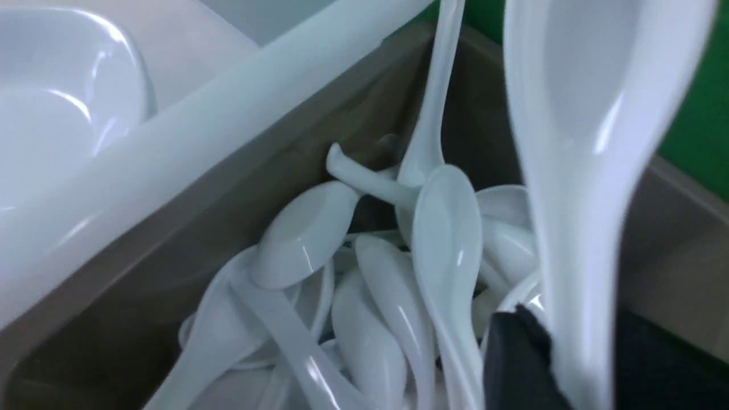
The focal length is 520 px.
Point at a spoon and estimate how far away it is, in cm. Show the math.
Location: (385, 265)
Opposite edges: (373, 236), (434, 384)
Span in the image = sqrt((434 - 373)^2 + (384 - 236)^2) = 160 px
Physical span: about 7.5 cm
Depth = focal length * physical span / span in the image = 520 * 7.5 / 160 = 24.4 cm
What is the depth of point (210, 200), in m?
0.225
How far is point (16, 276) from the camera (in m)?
0.146
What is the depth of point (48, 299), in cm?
18.1
